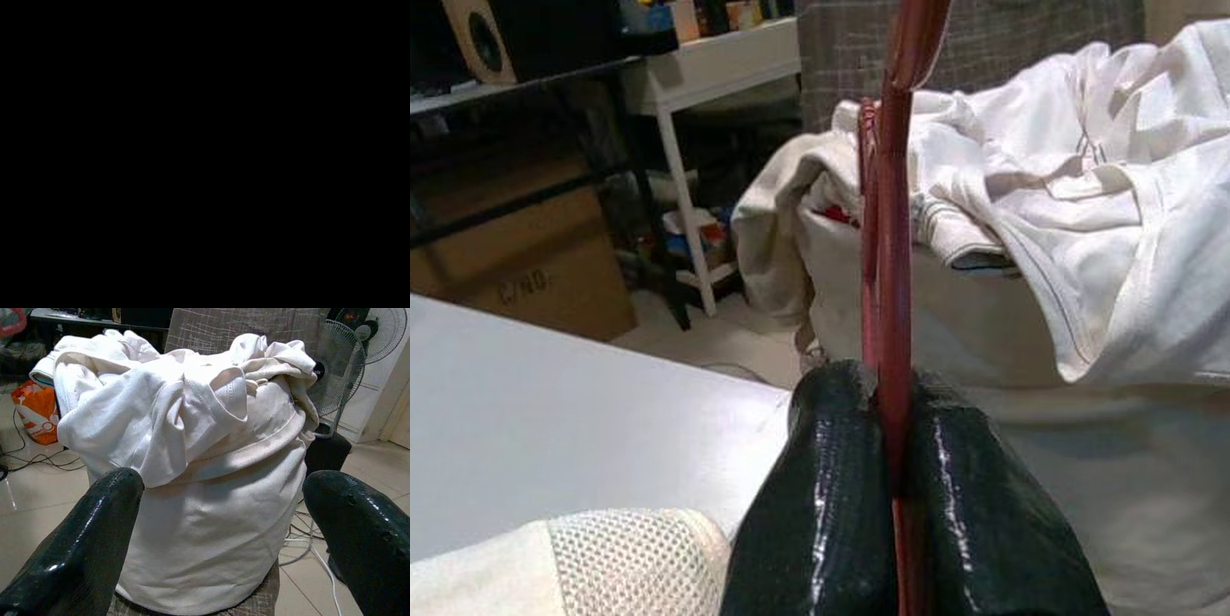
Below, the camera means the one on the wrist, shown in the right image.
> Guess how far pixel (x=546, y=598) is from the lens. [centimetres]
Approx. 15.2 cm
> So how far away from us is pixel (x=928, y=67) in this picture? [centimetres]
Approx. 7.2 cm
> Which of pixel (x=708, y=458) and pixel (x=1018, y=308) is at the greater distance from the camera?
Pixel (x=1018, y=308)
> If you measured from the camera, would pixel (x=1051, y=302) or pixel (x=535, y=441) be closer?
Pixel (x=535, y=441)
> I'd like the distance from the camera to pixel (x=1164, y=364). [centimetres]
Approx. 28.3 cm
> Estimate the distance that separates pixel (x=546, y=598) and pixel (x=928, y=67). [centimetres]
Approx. 14.8 cm
